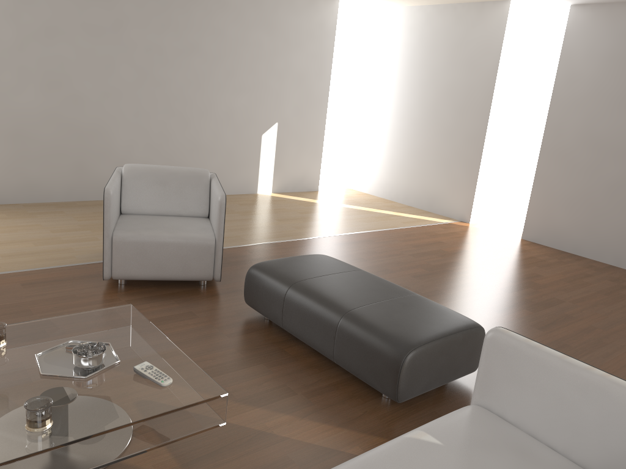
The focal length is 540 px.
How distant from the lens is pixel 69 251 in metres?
4.14

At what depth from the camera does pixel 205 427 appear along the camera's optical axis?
1.91m

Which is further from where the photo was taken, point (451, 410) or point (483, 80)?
point (483, 80)

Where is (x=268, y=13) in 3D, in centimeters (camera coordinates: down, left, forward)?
(-267, 54, 654)

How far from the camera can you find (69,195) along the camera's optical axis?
5.63 meters

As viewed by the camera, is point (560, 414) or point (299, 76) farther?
point (299, 76)

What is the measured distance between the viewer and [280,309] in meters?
3.02

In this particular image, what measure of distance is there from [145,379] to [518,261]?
417cm

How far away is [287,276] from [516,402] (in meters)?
1.57

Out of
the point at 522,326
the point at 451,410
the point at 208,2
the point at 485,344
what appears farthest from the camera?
the point at 208,2

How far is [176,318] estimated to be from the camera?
319 centimetres

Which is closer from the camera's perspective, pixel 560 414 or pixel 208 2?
pixel 560 414

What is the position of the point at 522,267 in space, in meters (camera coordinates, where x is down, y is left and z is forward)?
(0.31, -1.95, 5.06)

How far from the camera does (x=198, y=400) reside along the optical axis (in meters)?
1.87

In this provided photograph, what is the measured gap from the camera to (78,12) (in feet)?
17.2

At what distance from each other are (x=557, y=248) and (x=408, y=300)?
369 cm

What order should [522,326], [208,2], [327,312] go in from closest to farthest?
[327,312]
[522,326]
[208,2]

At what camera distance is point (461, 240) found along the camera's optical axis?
583 centimetres

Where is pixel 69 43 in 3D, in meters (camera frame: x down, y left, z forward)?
(-1.86, 2.36, 5.26)

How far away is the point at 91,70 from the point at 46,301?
3.10 m

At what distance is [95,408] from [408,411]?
1.38m

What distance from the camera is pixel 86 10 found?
5277mm

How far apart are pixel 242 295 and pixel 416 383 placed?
1536mm
